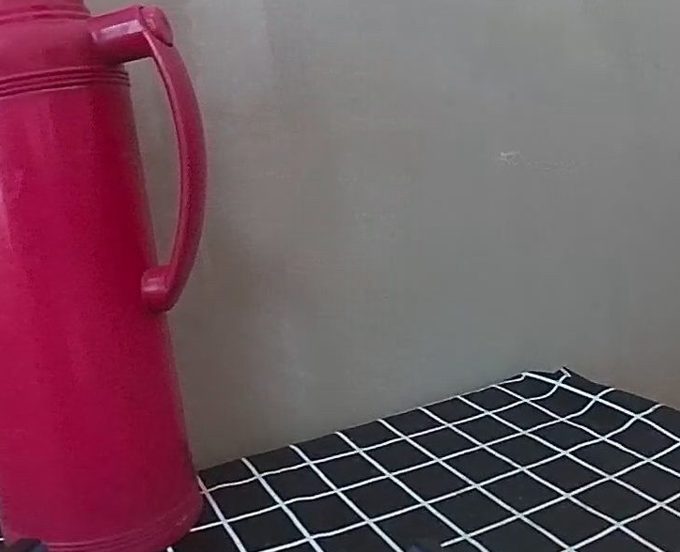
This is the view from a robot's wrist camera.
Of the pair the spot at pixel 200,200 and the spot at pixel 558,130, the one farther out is the spot at pixel 558,130.
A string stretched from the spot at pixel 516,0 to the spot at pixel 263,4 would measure 248 millimetres.
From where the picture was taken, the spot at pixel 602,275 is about 672 millimetres away.
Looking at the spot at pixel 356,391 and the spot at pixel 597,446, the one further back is the spot at pixel 356,391.
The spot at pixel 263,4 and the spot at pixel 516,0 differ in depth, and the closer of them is the spot at pixel 263,4.
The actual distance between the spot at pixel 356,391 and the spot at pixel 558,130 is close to 313 millimetres.
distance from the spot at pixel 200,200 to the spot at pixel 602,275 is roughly 457 millimetres
